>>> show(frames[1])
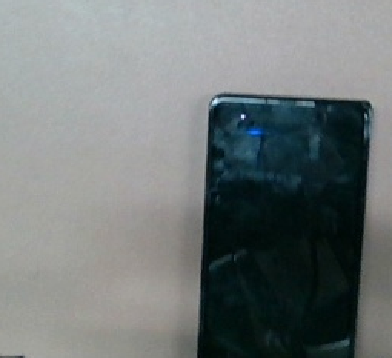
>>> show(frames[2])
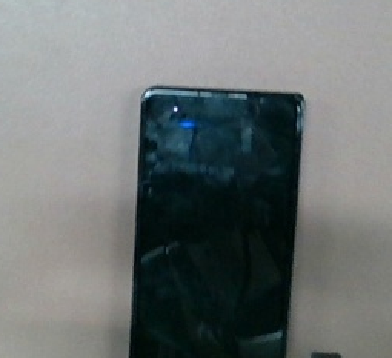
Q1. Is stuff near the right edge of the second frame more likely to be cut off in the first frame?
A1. yes

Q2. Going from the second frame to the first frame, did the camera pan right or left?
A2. left

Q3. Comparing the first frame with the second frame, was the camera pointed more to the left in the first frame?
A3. yes

